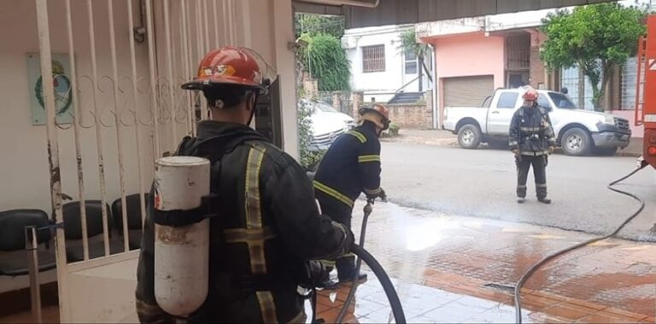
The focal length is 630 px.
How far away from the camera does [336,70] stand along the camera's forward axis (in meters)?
24.8

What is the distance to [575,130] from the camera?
15.3 m

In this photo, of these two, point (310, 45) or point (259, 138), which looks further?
point (310, 45)

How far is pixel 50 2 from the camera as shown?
195 inches

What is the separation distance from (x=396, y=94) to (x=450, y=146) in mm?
8102

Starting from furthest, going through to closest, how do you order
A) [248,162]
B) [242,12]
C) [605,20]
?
1. [605,20]
2. [242,12]
3. [248,162]

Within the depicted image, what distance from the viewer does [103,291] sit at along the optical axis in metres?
3.92

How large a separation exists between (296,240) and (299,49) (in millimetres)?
4511

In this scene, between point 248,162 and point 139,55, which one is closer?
point 248,162

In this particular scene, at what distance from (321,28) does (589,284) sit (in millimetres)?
17380

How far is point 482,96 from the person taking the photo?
2211 centimetres

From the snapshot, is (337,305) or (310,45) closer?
(337,305)

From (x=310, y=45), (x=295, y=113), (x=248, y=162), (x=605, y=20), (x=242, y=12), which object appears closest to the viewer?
(x=248, y=162)

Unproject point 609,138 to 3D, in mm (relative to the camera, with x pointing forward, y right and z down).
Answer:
(14812, 6613, -542)

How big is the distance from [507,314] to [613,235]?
363 centimetres

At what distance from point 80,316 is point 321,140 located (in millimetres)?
9755

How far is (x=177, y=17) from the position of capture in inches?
189

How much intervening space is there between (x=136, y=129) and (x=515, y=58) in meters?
19.6

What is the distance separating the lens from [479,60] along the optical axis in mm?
21984

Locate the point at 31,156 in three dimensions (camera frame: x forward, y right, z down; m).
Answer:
(4.95, -2.33, -0.05)

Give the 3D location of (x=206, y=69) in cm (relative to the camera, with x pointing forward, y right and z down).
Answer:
(232, -45, -34)

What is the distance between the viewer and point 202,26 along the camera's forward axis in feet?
14.6

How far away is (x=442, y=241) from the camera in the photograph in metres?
7.55
